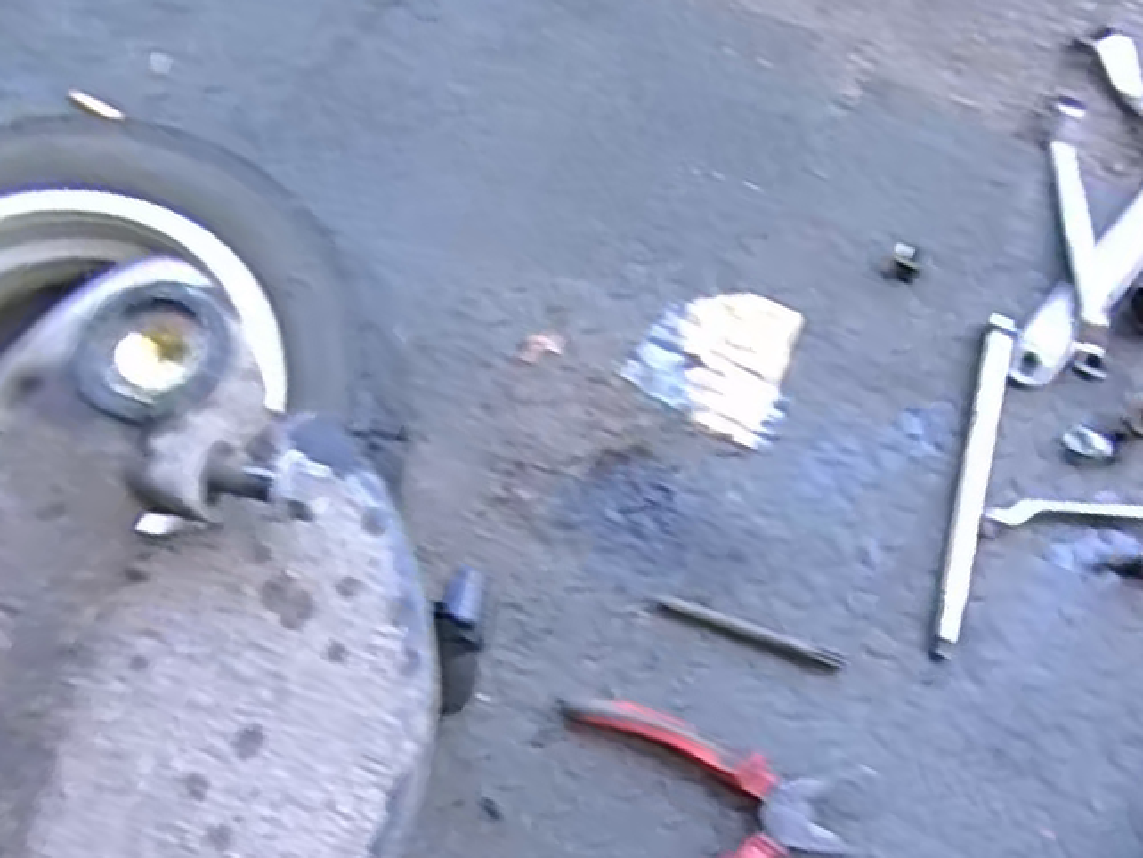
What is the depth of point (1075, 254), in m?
0.819
